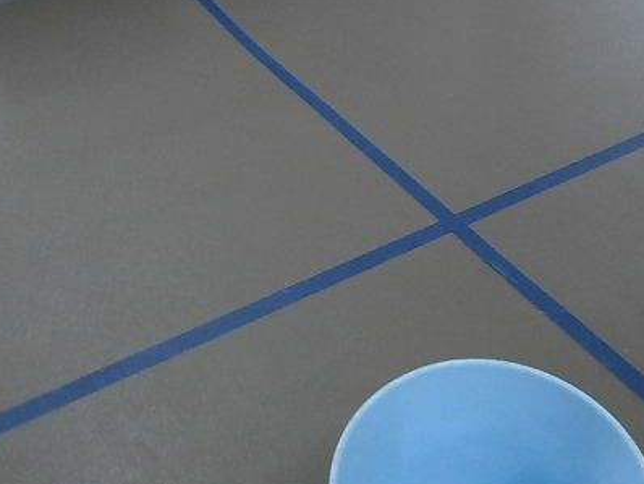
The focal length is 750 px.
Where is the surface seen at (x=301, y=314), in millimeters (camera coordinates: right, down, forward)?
(-9, 33, 337)

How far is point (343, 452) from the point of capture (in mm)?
199

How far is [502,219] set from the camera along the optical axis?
1.257ft

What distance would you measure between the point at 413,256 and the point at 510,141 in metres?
0.120

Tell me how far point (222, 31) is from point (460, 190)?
24.7 cm

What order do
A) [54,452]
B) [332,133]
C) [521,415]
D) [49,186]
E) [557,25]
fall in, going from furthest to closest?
[557,25], [332,133], [49,186], [54,452], [521,415]

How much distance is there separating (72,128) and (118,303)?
16.0cm

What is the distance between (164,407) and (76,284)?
0.291 feet

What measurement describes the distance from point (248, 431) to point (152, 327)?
7.2cm

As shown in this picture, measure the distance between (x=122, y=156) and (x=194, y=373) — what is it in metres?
0.172

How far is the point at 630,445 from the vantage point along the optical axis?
0.628 ft

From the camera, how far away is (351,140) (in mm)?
443

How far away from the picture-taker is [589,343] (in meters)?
0.318

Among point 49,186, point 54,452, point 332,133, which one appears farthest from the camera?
point 332,133

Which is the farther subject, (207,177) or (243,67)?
(243,67)

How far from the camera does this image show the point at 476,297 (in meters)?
0.341

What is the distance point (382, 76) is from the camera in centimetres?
49.9

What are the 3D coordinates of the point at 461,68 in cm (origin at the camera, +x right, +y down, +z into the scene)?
(9.5, -11.8, 50.5)

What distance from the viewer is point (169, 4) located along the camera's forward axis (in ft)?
1.946

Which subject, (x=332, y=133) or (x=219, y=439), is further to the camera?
(x=332, y=133)

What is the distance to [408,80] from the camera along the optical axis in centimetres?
49.5

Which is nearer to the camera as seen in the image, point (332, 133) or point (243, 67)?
point (332, 133)

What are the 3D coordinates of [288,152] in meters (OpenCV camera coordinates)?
(-0.019, -0.052, 0.434)
